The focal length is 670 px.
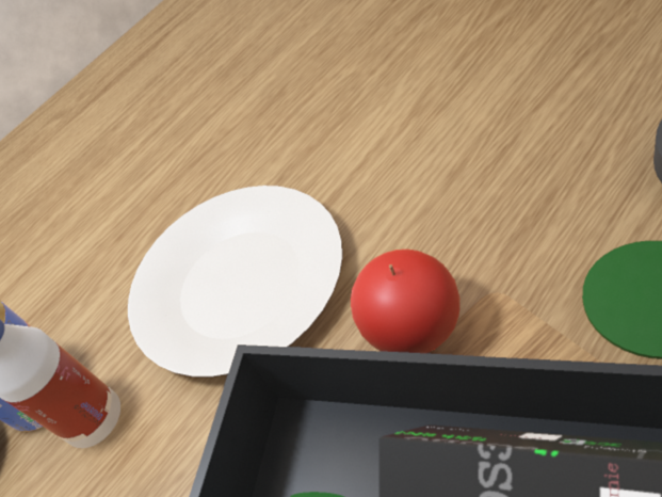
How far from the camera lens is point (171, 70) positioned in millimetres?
871

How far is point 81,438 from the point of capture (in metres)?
0.539

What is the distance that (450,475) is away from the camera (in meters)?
0.262

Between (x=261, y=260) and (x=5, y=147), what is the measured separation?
47.4 centimetres

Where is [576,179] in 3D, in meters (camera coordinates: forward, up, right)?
(0.573, 0.058, 0.206)

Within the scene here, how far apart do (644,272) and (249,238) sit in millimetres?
337

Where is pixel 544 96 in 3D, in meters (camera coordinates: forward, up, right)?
(0.643, 0.144, 0.201)

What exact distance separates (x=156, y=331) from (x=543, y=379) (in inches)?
13.09

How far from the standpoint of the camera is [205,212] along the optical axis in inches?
25.89

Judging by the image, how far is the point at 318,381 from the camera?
0.482 m

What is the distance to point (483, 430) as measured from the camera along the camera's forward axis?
1.023ft

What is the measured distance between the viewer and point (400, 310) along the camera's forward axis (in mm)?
463

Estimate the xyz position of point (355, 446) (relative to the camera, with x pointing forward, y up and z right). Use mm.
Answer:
(481, -141, 17)

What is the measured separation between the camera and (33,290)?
2.261 feet

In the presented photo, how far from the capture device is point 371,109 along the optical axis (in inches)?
27.80
